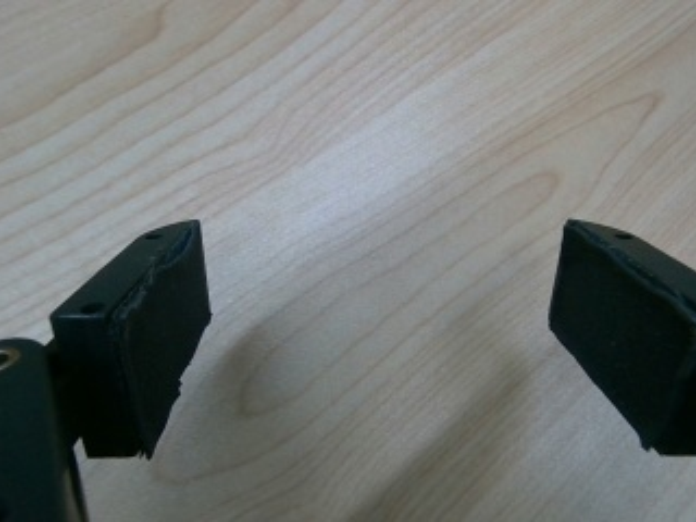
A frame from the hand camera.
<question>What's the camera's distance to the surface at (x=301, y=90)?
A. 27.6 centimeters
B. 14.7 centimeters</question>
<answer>B</answer>
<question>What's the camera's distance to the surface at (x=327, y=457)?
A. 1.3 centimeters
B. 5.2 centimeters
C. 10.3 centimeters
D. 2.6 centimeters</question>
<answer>C</answer>
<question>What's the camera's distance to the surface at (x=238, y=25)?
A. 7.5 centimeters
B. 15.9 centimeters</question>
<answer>B</answer>
